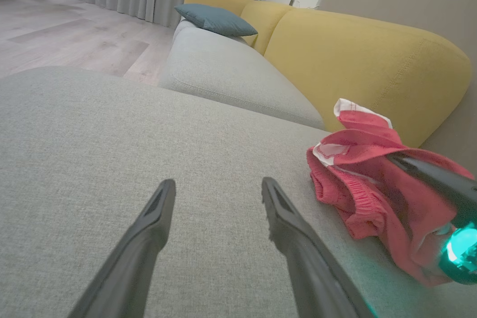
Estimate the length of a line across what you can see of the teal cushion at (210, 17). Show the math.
Physical span ≈ 67.3 cm
Edges: (175, 6), (257, 33)
Span in the image = √((257 − 175)² + (33 − 6)²) = 86 px
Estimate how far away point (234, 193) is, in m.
0.243
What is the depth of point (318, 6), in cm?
157.8
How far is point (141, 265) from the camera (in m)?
0.067
